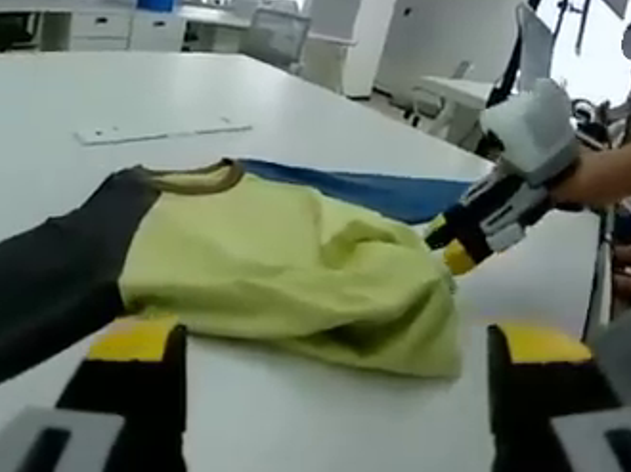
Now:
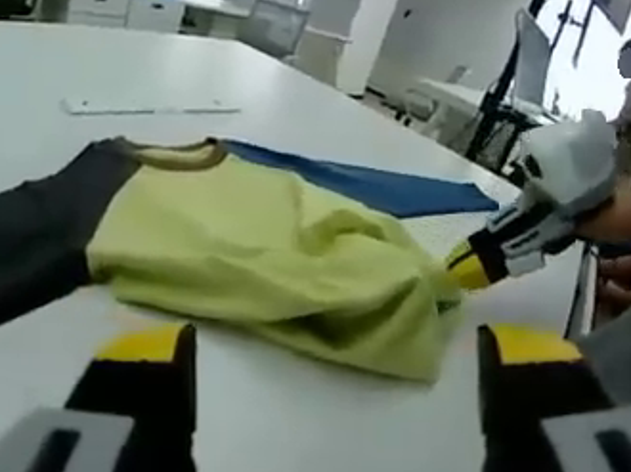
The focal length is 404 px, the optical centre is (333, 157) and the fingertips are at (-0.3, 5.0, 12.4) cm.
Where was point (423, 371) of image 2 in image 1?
[447, 369]
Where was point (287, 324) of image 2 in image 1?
[316, 337]
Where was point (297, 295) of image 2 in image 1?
[324, 309]
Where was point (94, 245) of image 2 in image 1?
[125, 277]
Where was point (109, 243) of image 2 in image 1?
[139, 274]
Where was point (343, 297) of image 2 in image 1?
[368, 307]
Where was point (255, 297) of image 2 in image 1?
[283, 314]
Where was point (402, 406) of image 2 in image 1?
[429, 405]
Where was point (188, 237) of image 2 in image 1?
[214, 261]
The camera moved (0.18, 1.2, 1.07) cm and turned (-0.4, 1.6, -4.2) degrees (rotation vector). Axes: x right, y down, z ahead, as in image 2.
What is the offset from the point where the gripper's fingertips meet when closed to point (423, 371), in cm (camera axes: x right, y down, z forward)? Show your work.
Match in image 1: (447, 369)
Lens distortion: too large to triangulate
Depth ≈ 25.3 cm
Right of the camera ≈ 6.4 cm
Down from the camera ≈ 15.3 cm
Offset = (right, down, depth) - fingertips = (6.4, 15.3, 25.3) - (-0.3, 5.0, 12.4) = (6.7, 10.3, 12.9) cm
Between the fingers? no
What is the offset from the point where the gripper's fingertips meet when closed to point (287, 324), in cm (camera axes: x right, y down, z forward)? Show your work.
Match in image 1: (316, 337)
Lens distortion: too large to triangulate
Depth ≈ 25.1 cm
Right of the camera ≈ -3.1 cm
Down from the camera ≈ 11.1 cm
Offset = (right, down, depth) - fingertips = (-3.1, 11.1, 25.1) - (-0.3, 5.0, 12.4) = (-2.8, 6.1, 12.7) cm
Between the fingers? no
